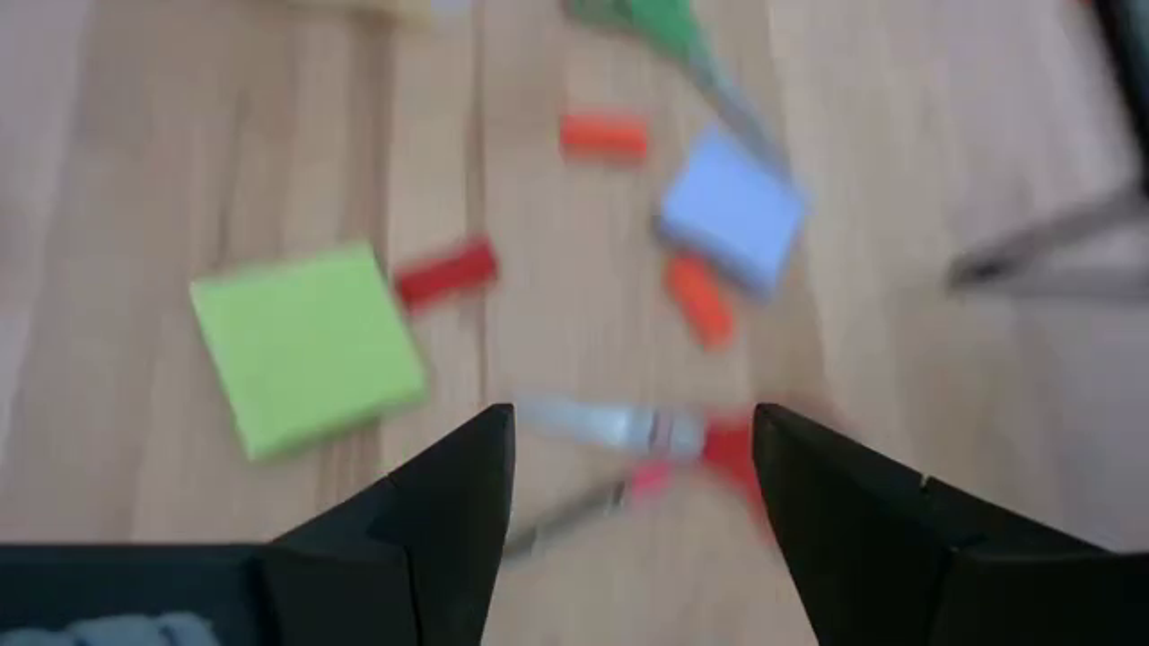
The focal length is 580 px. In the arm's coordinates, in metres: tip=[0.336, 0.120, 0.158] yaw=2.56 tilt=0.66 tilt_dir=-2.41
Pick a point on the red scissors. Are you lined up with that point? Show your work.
Red scissors: at (719, 440)
Spot straight below the gripper: (527, 465)
Offset right in the picture ≈ 0.094 m
Offset up in the picture ≈ 0.013 m
Picture right, in the arm's axes = (cos(yaw), sin(yaw)) = (cos(2.56), sin(2.56)) = (-0.836, 0.549)
Picture up, in the arm's axes = (-sin(yaw), cos(yaw)) = (-0.549, -0.836)
Move = offset right * picture right + offset up * picture up = 0.094 * (-0.836, 0.549) + 0.013 * (-0.549, -0.836) = (-0.086, 0.041) m
Goal = tip + move = (0.336, 0.120) + (-0.086, 0.041) = (0.250, 0.161) m
Length of the move = sqrt((-0.086)^2 + 0.041^2) = 0.095 m
Lined up (within 0.02 m)? 0.095 >= 0.02, so no
